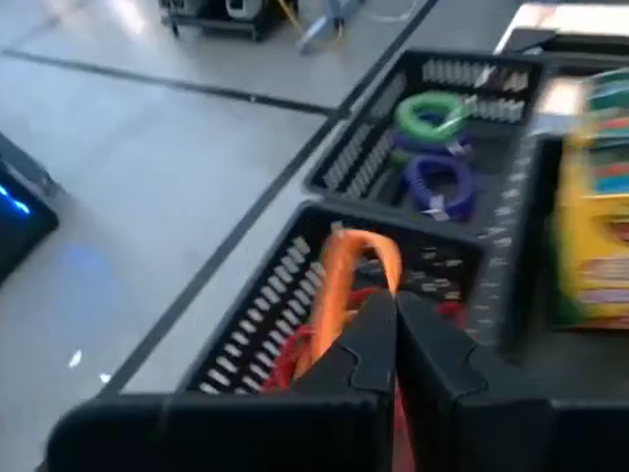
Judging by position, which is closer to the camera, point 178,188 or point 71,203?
point 178,188

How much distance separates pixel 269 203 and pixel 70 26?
3333 mm

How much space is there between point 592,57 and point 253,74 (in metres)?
2.257

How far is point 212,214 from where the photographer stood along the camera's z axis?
1.857m

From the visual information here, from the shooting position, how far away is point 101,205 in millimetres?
2154

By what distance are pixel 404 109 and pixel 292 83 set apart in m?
2.177

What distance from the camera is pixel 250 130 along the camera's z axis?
85.90 inches

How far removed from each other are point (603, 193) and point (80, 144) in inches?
113.82

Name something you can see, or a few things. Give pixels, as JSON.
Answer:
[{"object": "black mesh tray", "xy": [277, 291]}]

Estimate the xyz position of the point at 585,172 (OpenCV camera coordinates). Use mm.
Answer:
(105, -25, 154)

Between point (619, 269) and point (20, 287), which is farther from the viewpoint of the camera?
point (20, 287)

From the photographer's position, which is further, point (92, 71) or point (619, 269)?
point (92, 71)

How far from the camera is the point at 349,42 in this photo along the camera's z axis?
2443 millimetres

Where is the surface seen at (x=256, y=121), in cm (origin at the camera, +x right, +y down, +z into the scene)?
(-29.2, -58.7, 221.8)

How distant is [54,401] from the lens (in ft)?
4.888

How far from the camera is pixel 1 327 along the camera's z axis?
1.812 m

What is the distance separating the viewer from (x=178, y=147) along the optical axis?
7.433 feet

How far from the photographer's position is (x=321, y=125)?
2021 millimetres
